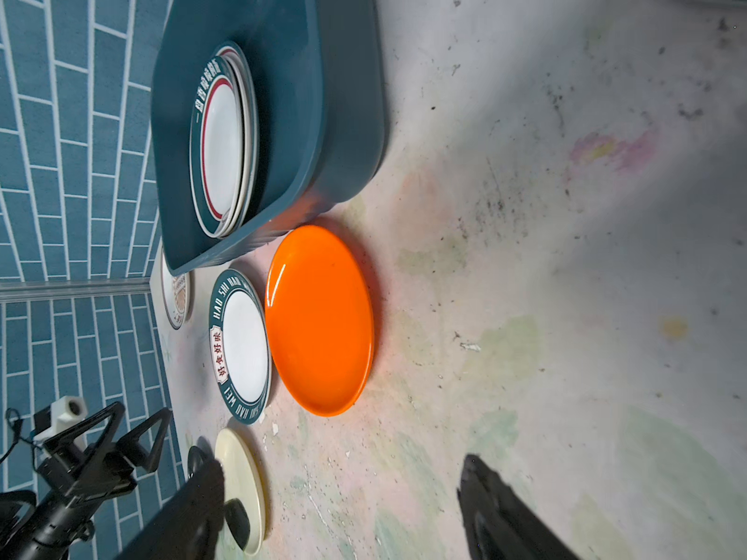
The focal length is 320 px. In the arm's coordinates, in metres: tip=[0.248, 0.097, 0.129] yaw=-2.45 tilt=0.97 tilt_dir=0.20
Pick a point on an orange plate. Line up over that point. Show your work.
Orange plate: at (320, 333)
Going straight down, the gripper lands at: (509, 383)
Error right in the picture: about -0.155 m
Error up in the picture: about 0.004 m
Picture right, in the arm's axes = (cos(yaw), sin(yaw)) = (cos(-2.45), sin(-2.45)) = (-0.770, -0.638)
Picture up, in the arm's axes = (-sin(yaw), cos(yaw)) = (0.638, -0.770)
Move = error right * picture right + error up * picture up = -0.155 * (-0.770, -0.638) + 0.004 * (0.638, -0.770) = (0.122, 0.096) m
Goal = tip + move = (0.248, 0.097) + (0.122, 0.096) = (0.370, 0.193) m
Distance to move = sqrt(0.122^2 + 0.096^2) = 0.155 m
Lined up before the move (within 0.02 m)? 0.155 >= 0.02, so no
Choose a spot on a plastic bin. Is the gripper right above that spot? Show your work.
Plastic bin: at (333, 47)
Going straight down, the gripper lands at: (509, 383)
Error right in the picture: about -0.064 m
Error up in the picture: about 0.166 m
Picture right, in the arm's axes = (cos(yaw), sin(yaw)) = (cos(-2.45), sin(-2.45)) = (-0.770, -0.638)
Picture up, in the arm's axes = (-sin(yaw), cos(yaw)) = (0.638, -0.770)
Move = error right * picture right + error up * picture up = -0.064 * (-0.770, -0.638) + 0.166 * (0.638, -0.770) = (0.155, -0.087) m
Goal = tip + move = (0.248, 0.097) + (0.155, -0.087) = (0.403, 0.010) m
Distance to move = sqrt(0.155^2 + (-0.087)^2) = 0.178 m
Lined up (within 0.02 m)? 0.178 >= 0.02, so no
